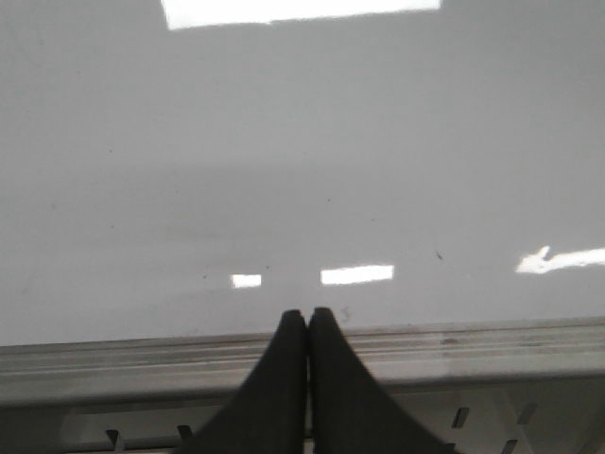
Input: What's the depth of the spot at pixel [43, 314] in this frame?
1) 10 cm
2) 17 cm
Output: 2
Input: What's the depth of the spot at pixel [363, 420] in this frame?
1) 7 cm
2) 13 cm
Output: 1
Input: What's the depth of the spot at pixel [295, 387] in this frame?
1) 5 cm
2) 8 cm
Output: 2
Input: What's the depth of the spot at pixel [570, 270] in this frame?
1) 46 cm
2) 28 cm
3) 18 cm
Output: 3
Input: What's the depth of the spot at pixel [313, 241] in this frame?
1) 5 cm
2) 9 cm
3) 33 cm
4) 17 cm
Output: 4
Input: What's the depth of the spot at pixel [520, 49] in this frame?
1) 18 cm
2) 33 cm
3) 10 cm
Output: 1
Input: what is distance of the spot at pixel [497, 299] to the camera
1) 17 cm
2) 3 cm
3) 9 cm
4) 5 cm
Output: 1
